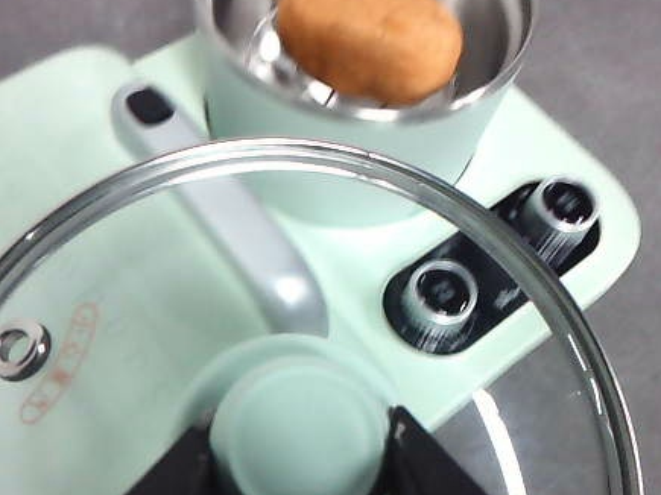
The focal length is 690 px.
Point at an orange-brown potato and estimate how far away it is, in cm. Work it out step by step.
Location: (370, 28)
Edge pixels: (278, 3), (458, 59)
Size in the image = sqrt((458 - 278)^2 + (59 - 3)^2) = 189 px
Actual size: about 8.8 cm
Depth = focal length * actual size / size in the image = 690 * 8.8 / 189 = 32.1 cm
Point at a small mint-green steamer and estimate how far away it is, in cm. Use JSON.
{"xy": [359, 132], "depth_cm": 28.7}
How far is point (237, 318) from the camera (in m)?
0.290
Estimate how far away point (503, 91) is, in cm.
30.9
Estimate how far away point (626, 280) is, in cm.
41.9
